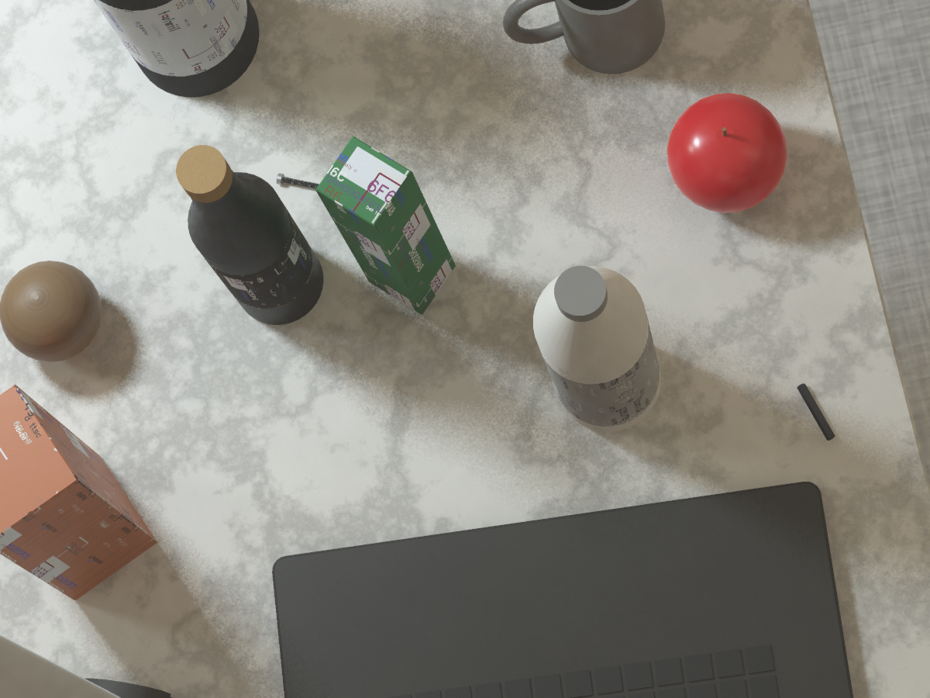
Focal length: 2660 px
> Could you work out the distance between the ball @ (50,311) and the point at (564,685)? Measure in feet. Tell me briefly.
Straight line: 1.3 ft.
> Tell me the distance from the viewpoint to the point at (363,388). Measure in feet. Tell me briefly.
Estimated at 5.7 ft.
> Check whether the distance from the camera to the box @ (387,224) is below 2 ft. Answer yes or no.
No
